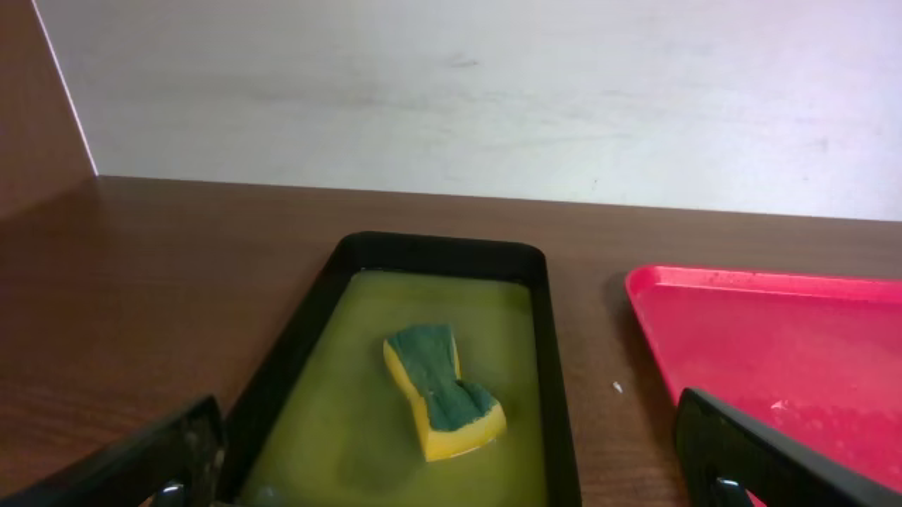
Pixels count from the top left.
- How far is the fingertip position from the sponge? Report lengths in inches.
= 7.4
